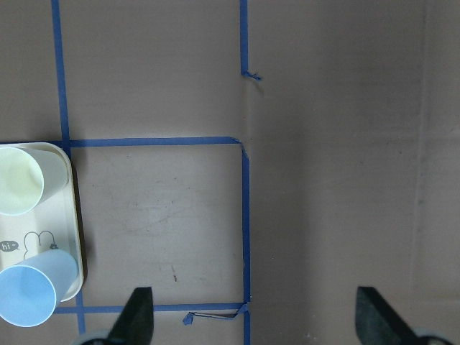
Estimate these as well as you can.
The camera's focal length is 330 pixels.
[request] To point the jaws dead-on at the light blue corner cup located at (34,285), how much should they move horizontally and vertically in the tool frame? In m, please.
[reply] left by 0.281 m / down by 0.126 m
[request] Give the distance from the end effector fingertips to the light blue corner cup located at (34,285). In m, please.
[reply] 0.412 m
